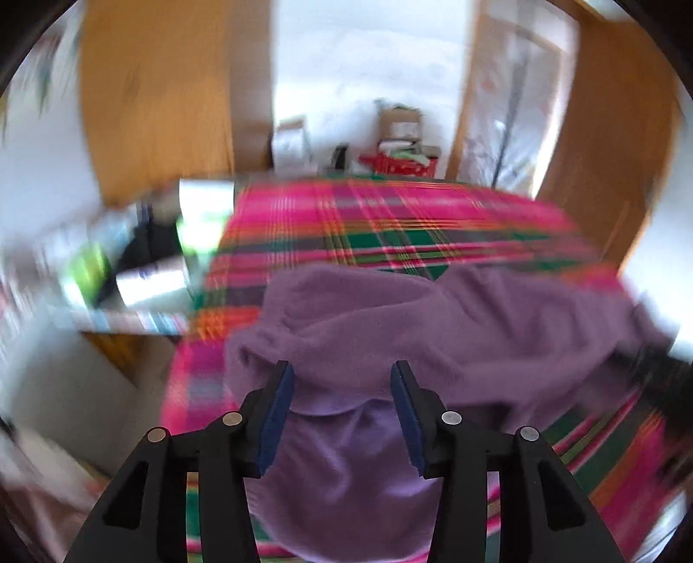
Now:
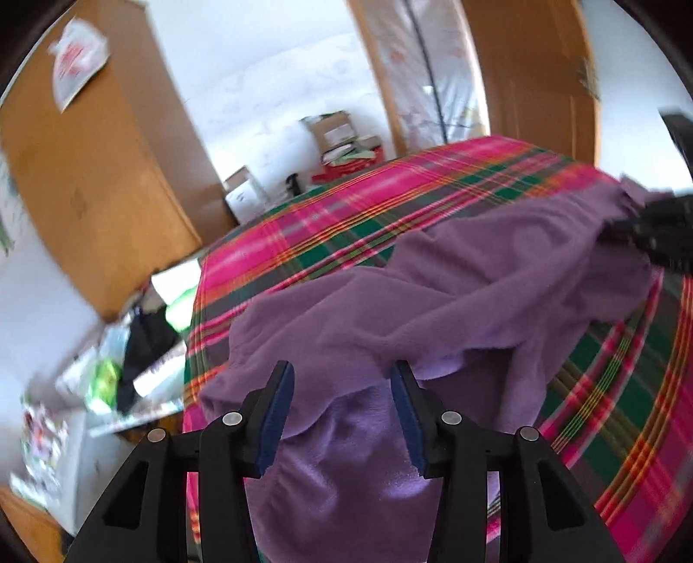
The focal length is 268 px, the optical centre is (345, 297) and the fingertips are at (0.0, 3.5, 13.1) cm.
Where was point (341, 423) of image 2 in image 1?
[363, 416]
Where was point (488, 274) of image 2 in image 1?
[518, 336]
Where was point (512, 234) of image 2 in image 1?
[544, 309]
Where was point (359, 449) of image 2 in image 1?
[373, 442]
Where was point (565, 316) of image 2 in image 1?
[559, 393]
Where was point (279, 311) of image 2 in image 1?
[336, 288]
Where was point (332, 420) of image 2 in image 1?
[358, 411]
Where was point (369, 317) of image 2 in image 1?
[436, 338]
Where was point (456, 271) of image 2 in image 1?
[493, 320]
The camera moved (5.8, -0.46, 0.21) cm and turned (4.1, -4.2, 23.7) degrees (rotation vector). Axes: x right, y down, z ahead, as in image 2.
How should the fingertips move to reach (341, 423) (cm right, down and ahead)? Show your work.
In image 1: (363, 416)
Lens distortion: small
Corrected for the turn = (363, 416) rotated by (-4.1, 4.2, -23.7) degrees = (436, 419)
Disparity in x = 436 − 341 = 95 px
Pixels from centre = 436 − 345 = 91 px
Depth = (focal length × move right − pixels from centre × move ahead) / disparity = (268 × 5.8 − 91 × 0.21) / 95 = (1554.4 − 19.11) / 95 = 1535.29 / 95 = 16.2 cm
Right of the camera ≈ -0.3 cm
Down from the camera ≈ 8.3 cm
Offset = (right, down, depth) − fingertips = (-0.3, 8.3, 16.2) − (0.0, 3.5, 13.1) = (-0.3, 4.8, 3.1) cm
Between the fingers? no
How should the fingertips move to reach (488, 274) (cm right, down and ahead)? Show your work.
In image 1: (518, 336)
Lens distortion: too large to triangulate
Estimated depth ≈ 19.4 cm
Right of the camera ≈ 11.6 cm
Down from the camera ≈ -1.9 cm
Offset = (right, down, depth) − fingertips = (11.6, -1.9, 19.4) − (0.0, 3.5, 13.1) = (11.6, -5.4, 6.3) cm
Between the fingers? no
